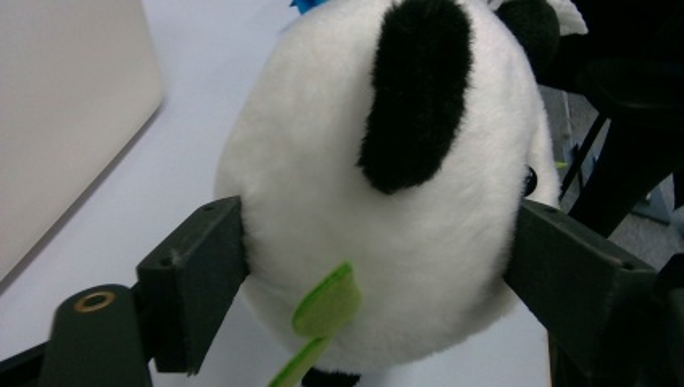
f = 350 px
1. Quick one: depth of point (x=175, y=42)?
~343 mm
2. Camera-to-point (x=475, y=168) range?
~97 mm
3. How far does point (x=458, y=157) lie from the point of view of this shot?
~96 mm
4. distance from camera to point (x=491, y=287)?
~93 mm
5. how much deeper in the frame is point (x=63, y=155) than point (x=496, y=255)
~104 mm
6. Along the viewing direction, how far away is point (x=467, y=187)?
~98 mm
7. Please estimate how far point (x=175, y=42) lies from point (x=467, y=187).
~349 mm
